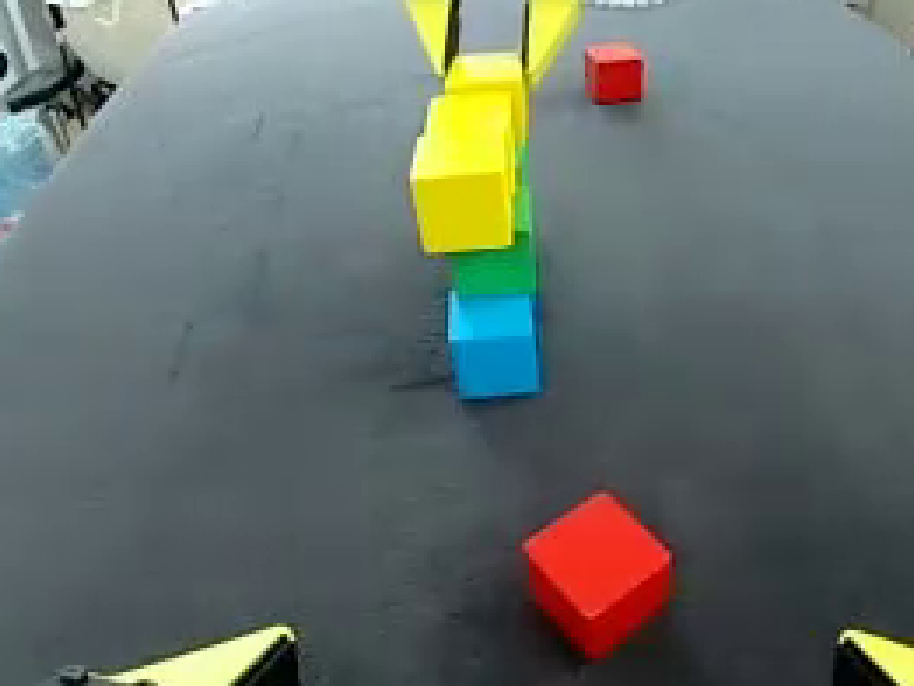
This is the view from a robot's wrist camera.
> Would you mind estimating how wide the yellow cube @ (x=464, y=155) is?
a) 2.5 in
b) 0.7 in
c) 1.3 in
c
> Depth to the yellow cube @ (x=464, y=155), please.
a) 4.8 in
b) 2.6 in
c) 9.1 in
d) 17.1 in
c
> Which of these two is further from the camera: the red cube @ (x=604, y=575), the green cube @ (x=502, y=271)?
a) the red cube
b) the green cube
b
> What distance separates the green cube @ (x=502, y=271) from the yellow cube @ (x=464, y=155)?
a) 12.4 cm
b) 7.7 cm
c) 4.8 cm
c
